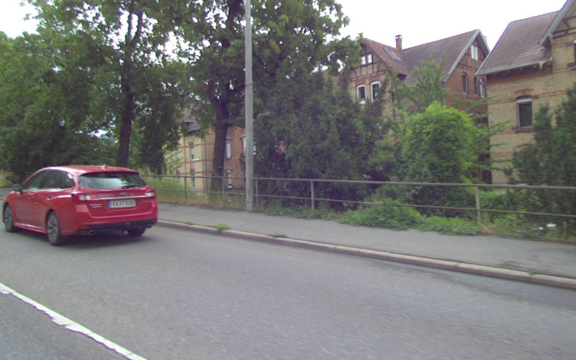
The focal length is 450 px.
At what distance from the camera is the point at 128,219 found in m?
7.71

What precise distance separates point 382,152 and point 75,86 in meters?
13.9

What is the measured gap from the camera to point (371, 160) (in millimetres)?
12751

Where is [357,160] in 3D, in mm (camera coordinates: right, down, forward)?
(1940, -529, 12285)

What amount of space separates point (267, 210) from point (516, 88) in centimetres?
2131

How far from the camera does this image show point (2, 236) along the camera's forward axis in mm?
10111

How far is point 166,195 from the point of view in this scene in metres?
8.34

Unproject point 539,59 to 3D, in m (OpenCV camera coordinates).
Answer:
(14.86, -6.89, 25.59)

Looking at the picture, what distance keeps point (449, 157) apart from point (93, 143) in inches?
764

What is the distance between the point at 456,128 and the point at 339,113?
11.1 ft

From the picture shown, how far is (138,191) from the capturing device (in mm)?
7950

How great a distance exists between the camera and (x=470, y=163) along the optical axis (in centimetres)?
1277

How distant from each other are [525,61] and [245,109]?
2160 centimetres

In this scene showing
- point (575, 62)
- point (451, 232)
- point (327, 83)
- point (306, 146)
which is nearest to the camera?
point (451, 232)

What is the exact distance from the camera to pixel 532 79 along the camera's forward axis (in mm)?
26181

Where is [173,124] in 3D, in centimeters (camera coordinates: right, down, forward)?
(-515, -245, 2026)

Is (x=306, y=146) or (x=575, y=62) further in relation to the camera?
(x=575, y=62)

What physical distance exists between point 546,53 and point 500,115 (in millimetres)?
4349

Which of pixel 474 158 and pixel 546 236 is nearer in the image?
pixel 546 236

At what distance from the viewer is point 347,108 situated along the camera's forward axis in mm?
12348

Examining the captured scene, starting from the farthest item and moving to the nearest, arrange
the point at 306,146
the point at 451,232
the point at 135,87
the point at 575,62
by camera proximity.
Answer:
the point at 575,62 > the point at 135,87 > the point at 306,146 > the point at 451,232

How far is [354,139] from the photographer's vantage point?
41.6 ft

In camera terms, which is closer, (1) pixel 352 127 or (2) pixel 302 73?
(1) pixel 352 127
